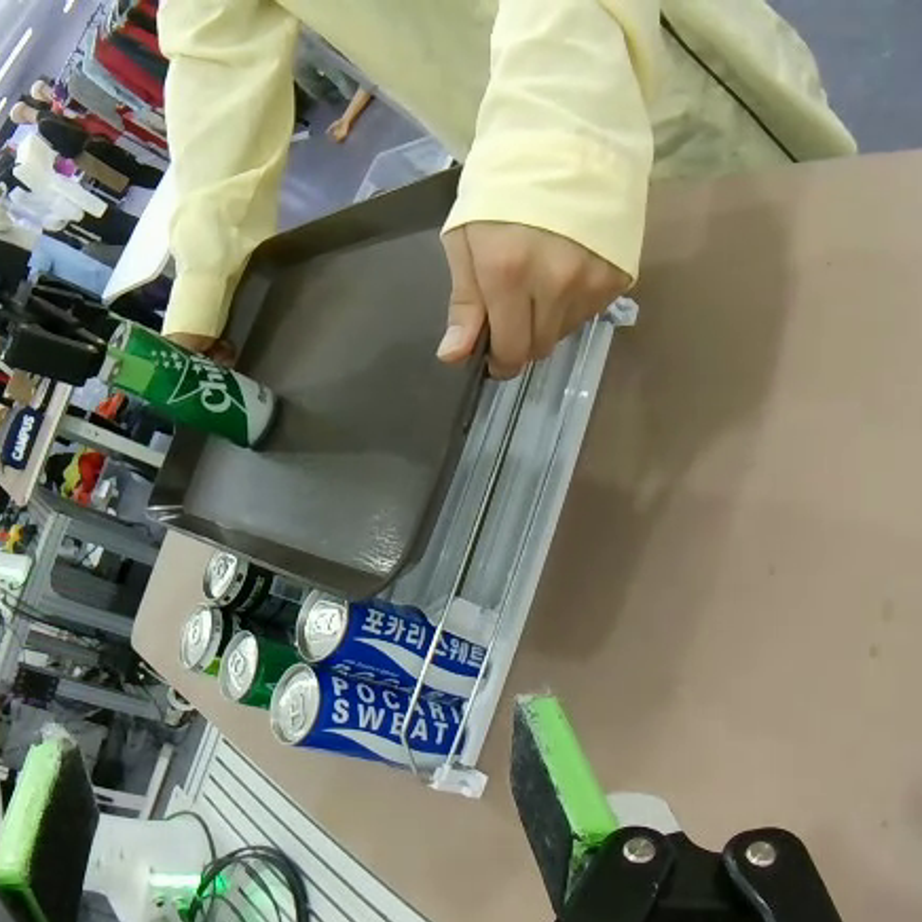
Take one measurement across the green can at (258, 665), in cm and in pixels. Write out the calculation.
Actual size ≈ 4.8 cm
Edges: (246, 703), (267, 638)
Apparent size = sqrt((267 - 246)^2 + (703 - 638)^2) = 68 px
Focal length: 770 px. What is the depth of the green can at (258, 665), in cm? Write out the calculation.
Distance from the camera = focal length * actual size / apparent size = 770 * 4.8 / 68 = 54.4 cm
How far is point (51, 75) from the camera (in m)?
4.094
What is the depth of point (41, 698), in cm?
273.5
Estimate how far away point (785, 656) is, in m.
0.372
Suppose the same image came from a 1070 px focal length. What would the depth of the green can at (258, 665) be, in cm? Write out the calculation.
Distance from the camera = focal length * actual size / apparent size = 1070 * 4.8 / 68 = 75.5 cm
